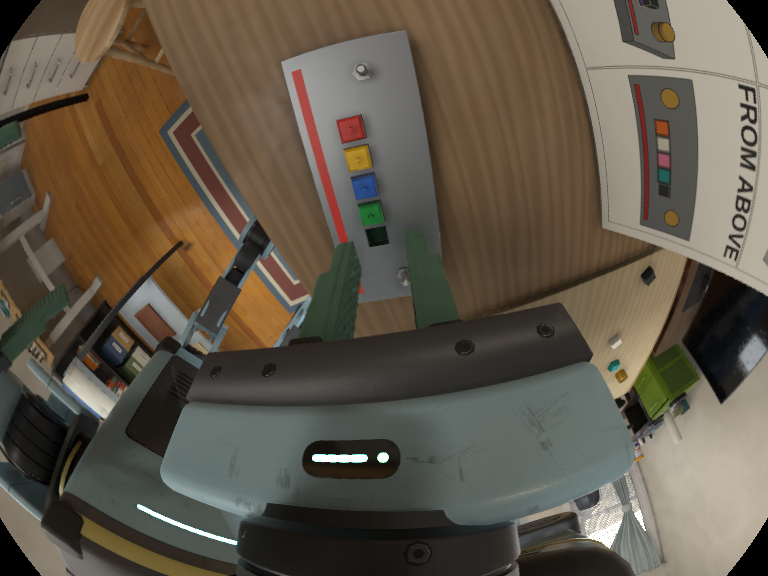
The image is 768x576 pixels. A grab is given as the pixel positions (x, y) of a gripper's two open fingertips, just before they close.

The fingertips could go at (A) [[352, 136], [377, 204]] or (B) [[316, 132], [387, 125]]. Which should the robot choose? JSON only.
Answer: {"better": "B", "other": "too_narrow"}

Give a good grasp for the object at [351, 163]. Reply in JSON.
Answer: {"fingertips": [[346, 107], [382, 230]]}

